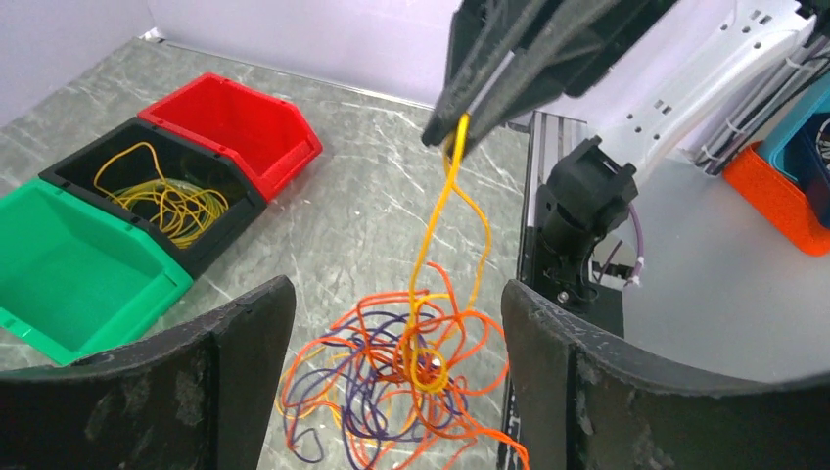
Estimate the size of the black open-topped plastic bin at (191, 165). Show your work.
Physical size ≈ 18.6 cm
Edges: (94, 141), (238, 236)
Size in pixels = √((238 - 94)² + (236 - 141)²) = 173 px
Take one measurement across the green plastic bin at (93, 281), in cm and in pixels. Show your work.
Physical size ≈ 12.5 cm
Edges: (29, 343), (113, 216)
Size in pixels = √((113 - 29)² + (343 - 216)²) = 152 px
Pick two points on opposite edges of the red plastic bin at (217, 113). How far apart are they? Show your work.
Physical size ≈ 18.7 cm
Edges: (181, 88), (303, 167)
Size in pixels = √((303 - 181)² + (167 - 88)²) = 145 px
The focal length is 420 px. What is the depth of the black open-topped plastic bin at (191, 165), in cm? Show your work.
Depth = focal length · physical size / size in pixels = 420 · 18.6 / 173 = 45.2 cm
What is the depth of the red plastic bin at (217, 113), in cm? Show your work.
Depth = focal length · physical size / size in pixels = 420 · 18.7 / 145 = 54.2 cm
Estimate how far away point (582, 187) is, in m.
0.436
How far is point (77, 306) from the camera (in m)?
0.421
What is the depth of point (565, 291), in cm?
49.7
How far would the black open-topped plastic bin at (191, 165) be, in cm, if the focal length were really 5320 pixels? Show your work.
Depth = focal length · physical size / size in pixels = 5320 · 18.6 / 173 = 572.0 cm
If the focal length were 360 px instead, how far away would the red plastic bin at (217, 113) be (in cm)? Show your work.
Depth = focal length · physical size / size in pixels = 360 · 18.7 / 145 = 46.4 cm
